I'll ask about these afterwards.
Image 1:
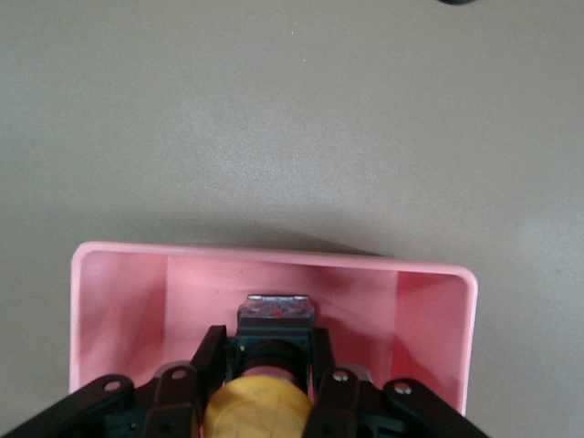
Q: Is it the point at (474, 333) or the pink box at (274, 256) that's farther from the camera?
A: point at (474, 333)
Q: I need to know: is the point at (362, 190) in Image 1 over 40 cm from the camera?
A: no
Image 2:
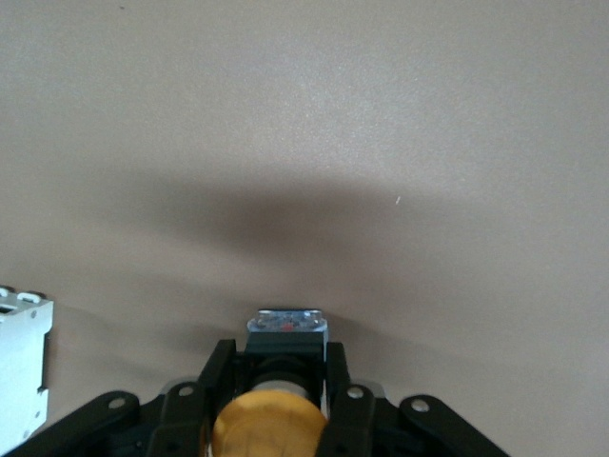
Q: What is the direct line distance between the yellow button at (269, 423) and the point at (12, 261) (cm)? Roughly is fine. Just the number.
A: 17
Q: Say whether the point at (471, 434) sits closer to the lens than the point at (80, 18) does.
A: yes
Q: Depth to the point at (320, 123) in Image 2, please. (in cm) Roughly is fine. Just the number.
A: 17
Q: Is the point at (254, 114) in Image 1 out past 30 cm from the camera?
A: no
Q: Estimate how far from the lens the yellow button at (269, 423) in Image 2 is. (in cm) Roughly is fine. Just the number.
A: 11
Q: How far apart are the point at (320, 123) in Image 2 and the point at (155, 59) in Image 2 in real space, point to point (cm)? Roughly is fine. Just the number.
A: 8
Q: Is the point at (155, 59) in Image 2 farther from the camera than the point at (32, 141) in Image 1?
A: no
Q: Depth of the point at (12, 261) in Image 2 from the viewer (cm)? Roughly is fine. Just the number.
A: 19
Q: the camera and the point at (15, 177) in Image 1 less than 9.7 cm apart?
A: no
